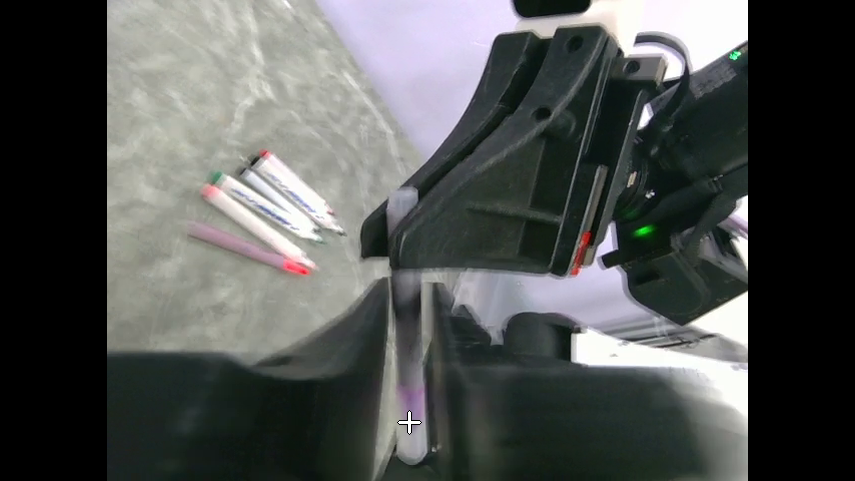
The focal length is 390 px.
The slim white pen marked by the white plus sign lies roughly 5.6 cm from the fingertips.
